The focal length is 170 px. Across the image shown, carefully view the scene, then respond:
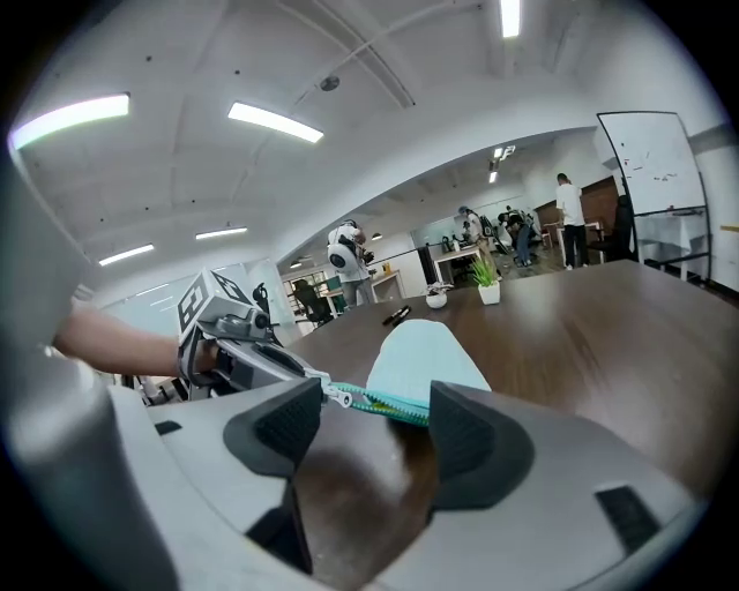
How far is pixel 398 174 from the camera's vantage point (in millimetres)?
2505

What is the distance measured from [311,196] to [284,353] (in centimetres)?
429.2

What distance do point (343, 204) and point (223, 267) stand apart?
371.6 cm

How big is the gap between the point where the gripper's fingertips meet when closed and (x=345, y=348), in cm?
36.7

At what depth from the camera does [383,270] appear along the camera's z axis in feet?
9.360

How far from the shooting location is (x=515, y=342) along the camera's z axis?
23.1 cm

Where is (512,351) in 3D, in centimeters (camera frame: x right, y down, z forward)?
(20.7, 8.3, 21.6)

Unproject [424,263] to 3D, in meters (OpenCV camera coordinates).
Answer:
(0.823, -0.541, 2.790)

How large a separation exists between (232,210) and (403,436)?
17.880 feet

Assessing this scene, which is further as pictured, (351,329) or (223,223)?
(223,223)

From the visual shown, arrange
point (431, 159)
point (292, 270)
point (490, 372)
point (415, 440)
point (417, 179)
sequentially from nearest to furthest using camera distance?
point (415, 440), point (490, 372), point (431, 159), point (417, 179), point (292, 270)

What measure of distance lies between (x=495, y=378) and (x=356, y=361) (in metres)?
0.267

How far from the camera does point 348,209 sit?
3.190 meters

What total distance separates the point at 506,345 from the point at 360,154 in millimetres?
3656

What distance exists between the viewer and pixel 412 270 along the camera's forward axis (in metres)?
2.896

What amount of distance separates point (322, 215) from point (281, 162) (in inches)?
56.84

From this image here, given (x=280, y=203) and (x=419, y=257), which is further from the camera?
(x=280, y=203)

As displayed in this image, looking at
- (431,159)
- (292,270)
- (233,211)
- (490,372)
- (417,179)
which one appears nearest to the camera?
(490,372)

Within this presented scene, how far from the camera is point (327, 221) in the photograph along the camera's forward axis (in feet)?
11.543

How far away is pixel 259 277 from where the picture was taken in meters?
4.710

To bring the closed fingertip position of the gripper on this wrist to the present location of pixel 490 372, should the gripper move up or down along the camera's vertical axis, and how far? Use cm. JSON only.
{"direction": "down", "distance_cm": 5.0}

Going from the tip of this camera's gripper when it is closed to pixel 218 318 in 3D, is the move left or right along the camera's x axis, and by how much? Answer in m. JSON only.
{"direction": "left", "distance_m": 0.155}

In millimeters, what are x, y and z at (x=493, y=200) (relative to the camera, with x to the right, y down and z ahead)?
(3715, -3009, 4409)

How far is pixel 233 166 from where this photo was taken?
230.0cm

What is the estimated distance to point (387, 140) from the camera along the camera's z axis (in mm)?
2366

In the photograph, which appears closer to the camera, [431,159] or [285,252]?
[431,159]

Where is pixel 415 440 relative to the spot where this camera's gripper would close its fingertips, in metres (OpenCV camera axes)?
(0.049, 0.096, 0.042)
